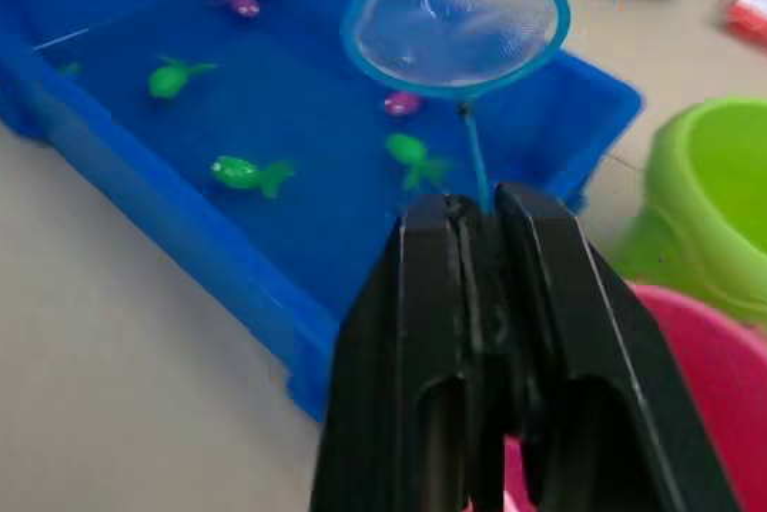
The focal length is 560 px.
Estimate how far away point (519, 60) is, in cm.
18.0
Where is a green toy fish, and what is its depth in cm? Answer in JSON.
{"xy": [404, 147], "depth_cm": 29.3}
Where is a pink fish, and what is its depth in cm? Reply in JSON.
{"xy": [399, 104], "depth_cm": 31.7}
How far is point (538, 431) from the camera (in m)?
0.063
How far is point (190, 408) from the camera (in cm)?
21.6
